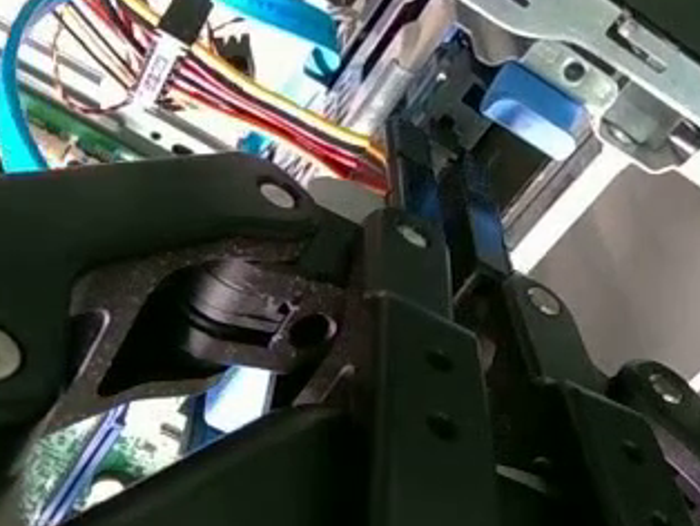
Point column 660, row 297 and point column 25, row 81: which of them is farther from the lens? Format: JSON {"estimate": "point column 25, row 81"}
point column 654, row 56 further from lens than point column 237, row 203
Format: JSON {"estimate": true}
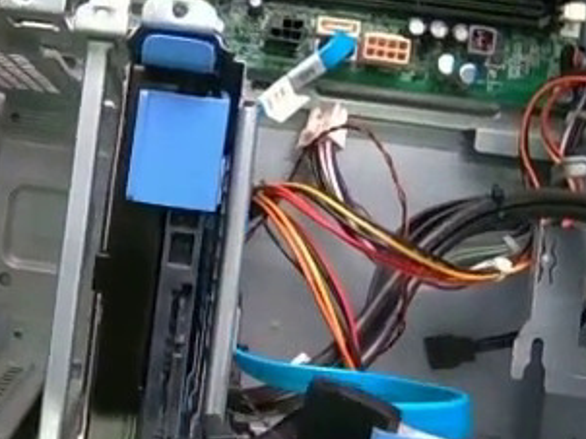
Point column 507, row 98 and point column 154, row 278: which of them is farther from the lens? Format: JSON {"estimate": "point column 507, row 98"}
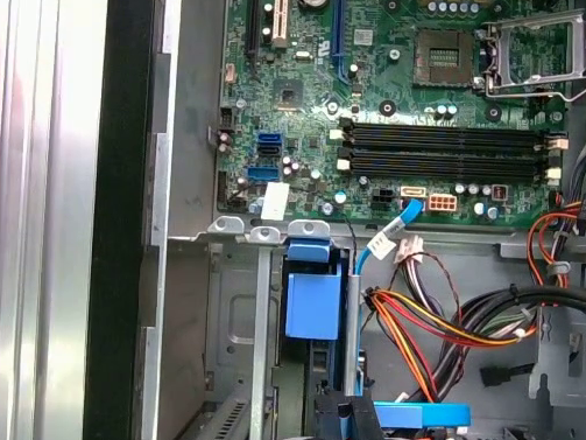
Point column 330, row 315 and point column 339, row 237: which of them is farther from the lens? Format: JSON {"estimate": "point column 339, row 237"}
